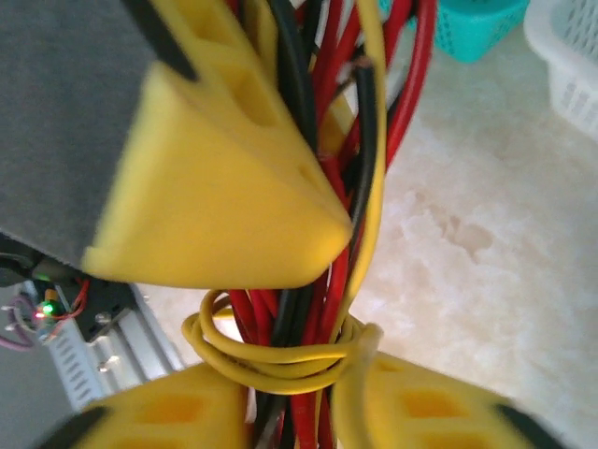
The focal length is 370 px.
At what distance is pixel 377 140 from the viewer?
6.4cm

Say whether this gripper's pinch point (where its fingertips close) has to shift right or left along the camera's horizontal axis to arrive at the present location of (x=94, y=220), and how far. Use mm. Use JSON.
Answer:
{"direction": "left", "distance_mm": 30}

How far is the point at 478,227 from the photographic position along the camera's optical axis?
12.18 inches

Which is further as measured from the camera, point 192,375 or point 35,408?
point 35,408

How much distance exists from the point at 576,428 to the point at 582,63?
0.798 ft

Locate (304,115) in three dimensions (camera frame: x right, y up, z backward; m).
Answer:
(0.001, 0.019, -0.061)

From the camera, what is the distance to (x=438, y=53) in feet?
1.187

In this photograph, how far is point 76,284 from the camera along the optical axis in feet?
1.348

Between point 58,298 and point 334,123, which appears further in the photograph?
point 58,298

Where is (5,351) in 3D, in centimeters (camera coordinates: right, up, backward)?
(-35.9, -15.0, -44.5)

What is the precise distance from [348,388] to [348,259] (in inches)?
0.93

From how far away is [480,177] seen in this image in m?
0.320

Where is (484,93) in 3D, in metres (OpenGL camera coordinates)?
(0.172, 0.125, -0.338)

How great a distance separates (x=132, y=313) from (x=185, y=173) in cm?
39.5

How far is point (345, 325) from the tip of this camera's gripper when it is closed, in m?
0.019

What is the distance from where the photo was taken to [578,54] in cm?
21.9

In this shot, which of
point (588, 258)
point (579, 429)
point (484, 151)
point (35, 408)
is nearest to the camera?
point (579, 429)

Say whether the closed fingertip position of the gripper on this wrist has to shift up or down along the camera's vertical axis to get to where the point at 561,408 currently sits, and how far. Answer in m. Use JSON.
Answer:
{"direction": "down", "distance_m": 0.094}

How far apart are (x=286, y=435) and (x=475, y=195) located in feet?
0.967

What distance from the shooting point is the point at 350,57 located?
0.064 m

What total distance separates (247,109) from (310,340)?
0.047m

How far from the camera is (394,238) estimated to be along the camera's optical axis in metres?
0.329

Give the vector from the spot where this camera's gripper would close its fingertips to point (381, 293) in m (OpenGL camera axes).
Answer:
(0.071, -0.021, -0.227)

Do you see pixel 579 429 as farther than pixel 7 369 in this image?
No

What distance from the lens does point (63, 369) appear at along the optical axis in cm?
40.3

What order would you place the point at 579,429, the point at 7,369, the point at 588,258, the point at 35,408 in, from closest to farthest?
1. the point at 579,429
2. the point at 588,258
3. the point at 35,408
4. the point at 7,369

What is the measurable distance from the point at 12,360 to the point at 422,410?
21.05 inches
